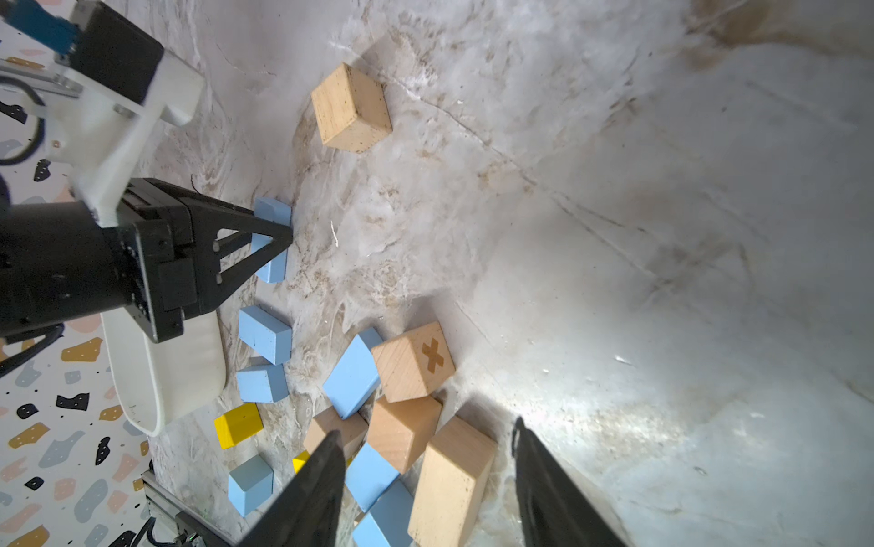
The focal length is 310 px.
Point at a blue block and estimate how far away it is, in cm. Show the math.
Location: (265, 333)
Opposite edges: (254, 350), (275, 317)
Apparent span = sqrt((275 - 254)^2 + (350 - 317)^2) = 39 px
Physical span ≈ 3.4 cm
Depth = focal length * physical span / apparent span = 310 * 3.4 / 39 = 27.0 cm
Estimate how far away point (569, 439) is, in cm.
14.7
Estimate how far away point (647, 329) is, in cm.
12.5
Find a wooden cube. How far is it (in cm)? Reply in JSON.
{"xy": [350, 107], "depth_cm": 16.0}
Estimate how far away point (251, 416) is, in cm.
31.1
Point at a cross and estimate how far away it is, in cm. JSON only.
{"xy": [435, 359], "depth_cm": 16.6}
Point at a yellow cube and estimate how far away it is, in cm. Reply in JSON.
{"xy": [238, 424], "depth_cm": 30.0}
